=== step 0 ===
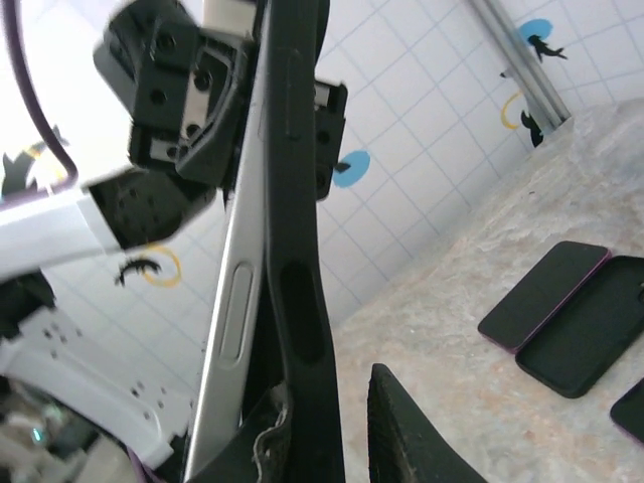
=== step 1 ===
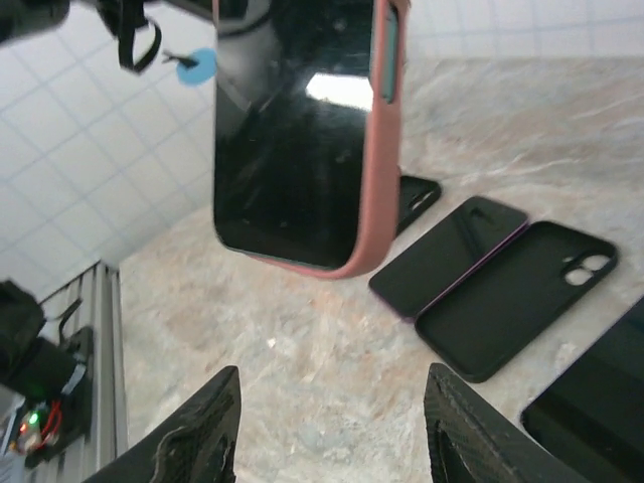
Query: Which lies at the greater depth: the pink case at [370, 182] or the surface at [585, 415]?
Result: the surface at [585, 415]
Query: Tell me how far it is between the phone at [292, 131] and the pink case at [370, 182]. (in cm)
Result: approx. 3.1 centimetres
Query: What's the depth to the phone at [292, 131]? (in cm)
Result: approx. 10.6 centimetres
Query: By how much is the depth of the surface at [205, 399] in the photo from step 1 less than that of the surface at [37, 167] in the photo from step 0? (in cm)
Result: 57.6 centimetres
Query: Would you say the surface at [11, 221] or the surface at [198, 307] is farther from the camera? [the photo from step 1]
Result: the surface at [11, 221]
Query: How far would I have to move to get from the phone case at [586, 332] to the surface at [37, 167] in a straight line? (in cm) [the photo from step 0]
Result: approx. 80.1 centimetres
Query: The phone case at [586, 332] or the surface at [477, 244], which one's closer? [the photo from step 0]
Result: the phone case at [586, 332]
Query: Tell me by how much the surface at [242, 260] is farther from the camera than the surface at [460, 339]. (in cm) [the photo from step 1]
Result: approx. 22.9 centimetres
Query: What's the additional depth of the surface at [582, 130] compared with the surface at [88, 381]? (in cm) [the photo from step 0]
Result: approx. 25.7 centimetres
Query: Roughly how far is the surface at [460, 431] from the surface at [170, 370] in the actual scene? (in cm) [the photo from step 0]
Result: approx. 57.5 centimetres
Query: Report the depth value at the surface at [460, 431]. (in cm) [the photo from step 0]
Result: approx. 36.4 centimetres
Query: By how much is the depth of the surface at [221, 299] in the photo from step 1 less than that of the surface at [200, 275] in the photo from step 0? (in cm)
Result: 25.1 centimetres
